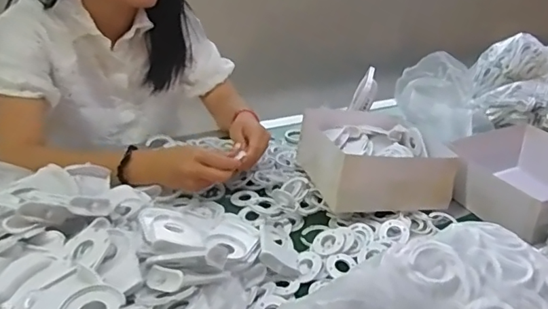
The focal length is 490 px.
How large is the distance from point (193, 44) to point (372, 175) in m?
0.58

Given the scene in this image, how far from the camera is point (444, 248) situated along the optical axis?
1.669ft

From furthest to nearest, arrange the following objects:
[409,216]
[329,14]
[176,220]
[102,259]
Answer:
[329,14], [409,216], [176,220], [102,259]

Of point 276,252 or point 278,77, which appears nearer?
point 276,252

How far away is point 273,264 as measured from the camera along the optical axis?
64.5 centimetres

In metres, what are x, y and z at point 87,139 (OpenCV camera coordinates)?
(-0.374, -0.033, 1.098)

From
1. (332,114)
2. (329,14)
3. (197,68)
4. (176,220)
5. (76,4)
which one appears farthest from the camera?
(329,14)

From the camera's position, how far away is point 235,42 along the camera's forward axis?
194.6cm

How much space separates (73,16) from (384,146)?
647mm

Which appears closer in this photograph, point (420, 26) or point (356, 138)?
point (356, 138)

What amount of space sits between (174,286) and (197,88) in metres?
0.67

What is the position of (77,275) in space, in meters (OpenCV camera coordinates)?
(-0.183, 0.115, 0.525)

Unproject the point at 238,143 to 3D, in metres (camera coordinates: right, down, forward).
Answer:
(-0.054, -0.018, 0.827)

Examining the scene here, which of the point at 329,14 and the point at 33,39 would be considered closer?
the point at 33,39

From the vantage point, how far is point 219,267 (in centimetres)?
58.9

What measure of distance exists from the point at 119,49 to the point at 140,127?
0.18 meters

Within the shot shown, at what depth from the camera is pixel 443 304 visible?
1.550 ft

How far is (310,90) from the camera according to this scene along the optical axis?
220.5 centimetres

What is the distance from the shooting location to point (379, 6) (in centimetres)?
217.5

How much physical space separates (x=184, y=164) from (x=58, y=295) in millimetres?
293

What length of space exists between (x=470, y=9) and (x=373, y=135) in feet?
6.20

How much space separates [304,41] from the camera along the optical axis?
2092 millimetres

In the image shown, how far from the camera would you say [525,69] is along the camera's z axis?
43.23 inches
